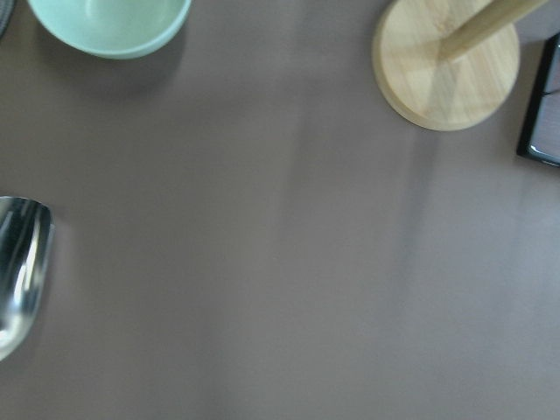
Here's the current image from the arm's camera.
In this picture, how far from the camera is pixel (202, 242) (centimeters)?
37.8cm.
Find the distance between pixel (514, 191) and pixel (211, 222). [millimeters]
300mm.
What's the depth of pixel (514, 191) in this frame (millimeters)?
401mm.
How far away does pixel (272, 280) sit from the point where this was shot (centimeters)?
38.3cm.
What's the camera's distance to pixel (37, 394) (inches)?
14.4in.
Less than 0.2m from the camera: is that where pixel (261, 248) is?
No.
